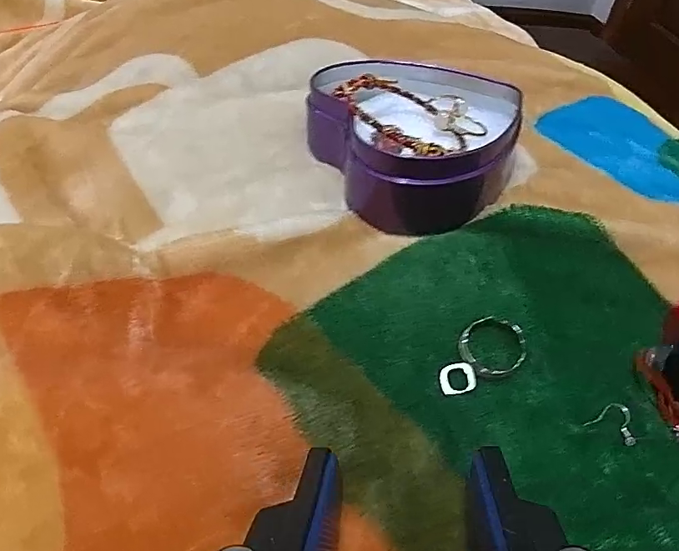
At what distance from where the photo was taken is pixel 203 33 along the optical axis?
0.935ft

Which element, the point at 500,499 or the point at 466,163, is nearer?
the point at 500,499

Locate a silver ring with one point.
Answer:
(492,346)

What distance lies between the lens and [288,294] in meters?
0.177

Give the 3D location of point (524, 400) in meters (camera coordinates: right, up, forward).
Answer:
(0.058, -0.039, 0.152)

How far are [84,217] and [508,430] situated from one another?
0.188m

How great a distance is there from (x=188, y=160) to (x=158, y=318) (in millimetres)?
91

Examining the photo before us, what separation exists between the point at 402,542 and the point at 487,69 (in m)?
0.279

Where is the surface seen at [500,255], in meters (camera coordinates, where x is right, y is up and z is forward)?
(0.062, 0.008, 0.191)

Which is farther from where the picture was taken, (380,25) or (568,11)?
(568,11)

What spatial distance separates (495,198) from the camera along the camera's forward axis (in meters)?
0.211

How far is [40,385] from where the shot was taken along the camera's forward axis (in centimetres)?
11.6

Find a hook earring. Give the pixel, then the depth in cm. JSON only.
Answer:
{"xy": [629, 438], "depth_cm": 14.1}

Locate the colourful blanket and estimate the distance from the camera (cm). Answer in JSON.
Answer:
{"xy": [73, 382], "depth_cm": 12.0}

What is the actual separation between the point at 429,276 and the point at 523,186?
7.7 centimetres

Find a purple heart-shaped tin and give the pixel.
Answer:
(415, 132)

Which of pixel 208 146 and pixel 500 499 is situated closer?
pixel 500 499

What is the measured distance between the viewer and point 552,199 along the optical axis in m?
0.216

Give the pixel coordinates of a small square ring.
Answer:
(457, 379)

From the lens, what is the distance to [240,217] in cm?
20.4

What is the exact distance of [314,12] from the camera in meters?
0.315

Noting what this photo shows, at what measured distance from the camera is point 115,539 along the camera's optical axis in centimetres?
9.5
